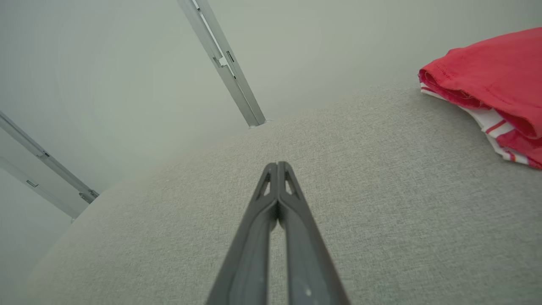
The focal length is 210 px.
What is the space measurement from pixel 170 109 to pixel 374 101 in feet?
2.343

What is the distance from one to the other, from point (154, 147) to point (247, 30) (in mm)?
619

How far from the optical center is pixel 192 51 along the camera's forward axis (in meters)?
0.662

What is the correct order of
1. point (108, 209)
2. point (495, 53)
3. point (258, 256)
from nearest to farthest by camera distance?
point (258, 256)
point (495, 53)
point (108, 209)

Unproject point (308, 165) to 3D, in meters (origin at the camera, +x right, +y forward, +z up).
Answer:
(0.050, 0.271, -0.018)

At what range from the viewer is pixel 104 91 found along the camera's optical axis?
760 millimetres

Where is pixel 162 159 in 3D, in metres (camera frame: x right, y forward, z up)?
(-0.485, 0.939, -0.038)

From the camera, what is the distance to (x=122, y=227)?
354 millimetres

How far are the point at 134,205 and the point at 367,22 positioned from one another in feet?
2.398

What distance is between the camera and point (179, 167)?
44.8 cm

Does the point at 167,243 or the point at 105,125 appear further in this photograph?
the point at 105,125

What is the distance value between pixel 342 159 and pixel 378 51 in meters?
0.530

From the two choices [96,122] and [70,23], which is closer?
[70,23]

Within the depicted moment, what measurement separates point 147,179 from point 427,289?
516 millimetres

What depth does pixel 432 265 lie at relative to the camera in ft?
0.474

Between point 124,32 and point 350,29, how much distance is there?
2.255 ft

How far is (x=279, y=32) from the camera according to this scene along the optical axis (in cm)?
61.1

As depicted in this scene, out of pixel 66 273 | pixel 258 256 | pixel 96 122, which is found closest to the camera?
pixel 258 256

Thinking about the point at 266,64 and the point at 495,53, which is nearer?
the point at 495,53

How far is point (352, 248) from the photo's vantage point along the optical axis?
175 mm

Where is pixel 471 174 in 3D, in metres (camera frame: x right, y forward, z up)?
(0.177, 0.178, -0.020)

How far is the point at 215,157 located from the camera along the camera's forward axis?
16.07 inches

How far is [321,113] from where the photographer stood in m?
0.377
